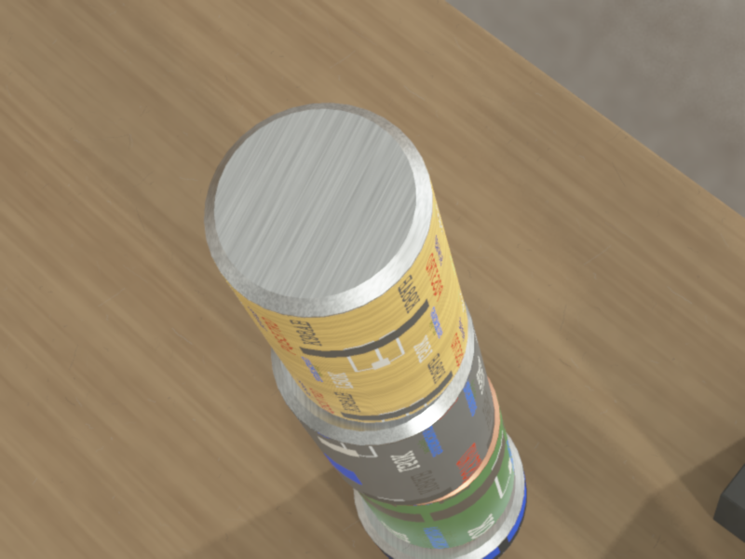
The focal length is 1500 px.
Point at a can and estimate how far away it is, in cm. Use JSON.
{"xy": [341, 259], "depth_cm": 41.5}
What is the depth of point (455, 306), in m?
0.49
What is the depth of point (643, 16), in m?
1.29
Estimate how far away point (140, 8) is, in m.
0.90
